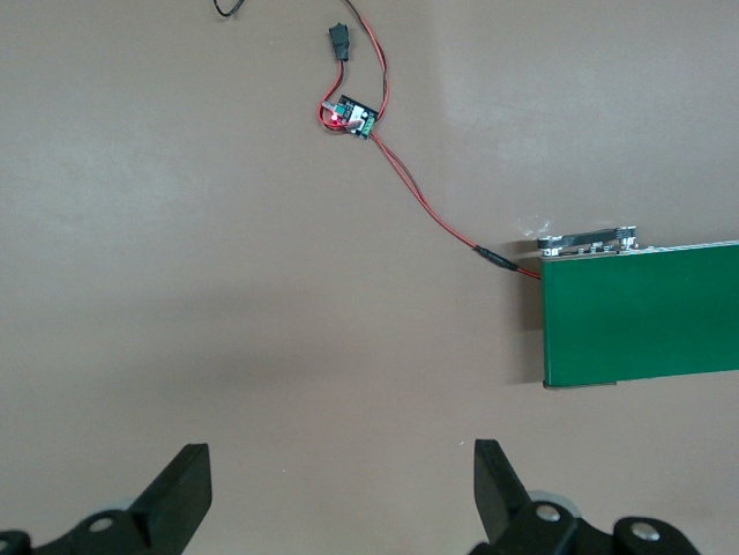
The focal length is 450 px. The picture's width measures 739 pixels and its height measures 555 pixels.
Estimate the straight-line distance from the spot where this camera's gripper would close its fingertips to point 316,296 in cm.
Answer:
42.0

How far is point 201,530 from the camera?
2.100ft

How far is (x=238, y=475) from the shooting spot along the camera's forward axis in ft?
2.048

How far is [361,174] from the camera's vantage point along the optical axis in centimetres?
55.0

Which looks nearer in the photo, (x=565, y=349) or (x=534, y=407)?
(x=565, y=349)

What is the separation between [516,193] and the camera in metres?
0.551

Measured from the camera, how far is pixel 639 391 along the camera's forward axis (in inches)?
23.35

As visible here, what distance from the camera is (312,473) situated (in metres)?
0.622

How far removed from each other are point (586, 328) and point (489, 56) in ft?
1.104

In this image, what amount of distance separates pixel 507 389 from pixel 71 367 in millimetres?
588

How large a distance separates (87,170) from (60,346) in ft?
0.778

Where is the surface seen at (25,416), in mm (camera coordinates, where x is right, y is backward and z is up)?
(-480, -613, -186)

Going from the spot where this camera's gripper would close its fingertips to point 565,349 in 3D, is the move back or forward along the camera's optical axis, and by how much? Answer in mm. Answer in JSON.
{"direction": "forward", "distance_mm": 350}

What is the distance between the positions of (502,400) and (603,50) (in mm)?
448

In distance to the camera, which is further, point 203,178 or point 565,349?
point 203,178

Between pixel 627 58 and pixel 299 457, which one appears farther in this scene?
pixel 299 457

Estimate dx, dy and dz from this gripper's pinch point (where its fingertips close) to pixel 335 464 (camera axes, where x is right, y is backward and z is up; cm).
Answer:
(-4.2, -45.5, -18.9)

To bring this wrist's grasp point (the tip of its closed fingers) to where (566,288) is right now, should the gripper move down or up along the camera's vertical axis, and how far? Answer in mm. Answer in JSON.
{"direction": "up", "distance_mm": 56}

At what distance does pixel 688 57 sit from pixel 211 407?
73.6 centimetres

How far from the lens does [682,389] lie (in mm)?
592

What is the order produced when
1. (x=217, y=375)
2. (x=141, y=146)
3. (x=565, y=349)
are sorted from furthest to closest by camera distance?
(x=217, y=375) > (x=141, y=146) > (x=565, y=349)

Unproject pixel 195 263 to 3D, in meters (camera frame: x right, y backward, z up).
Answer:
(-0.227, -0.572, 0.025)

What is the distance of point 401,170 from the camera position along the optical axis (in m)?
0.548

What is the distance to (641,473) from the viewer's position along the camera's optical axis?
2.013 ft

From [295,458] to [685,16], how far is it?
729 millimetres

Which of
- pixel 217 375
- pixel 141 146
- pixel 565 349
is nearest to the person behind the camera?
pixel 565 349

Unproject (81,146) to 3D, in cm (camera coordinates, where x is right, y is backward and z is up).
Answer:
(-36.1, -54.8, 16.8)
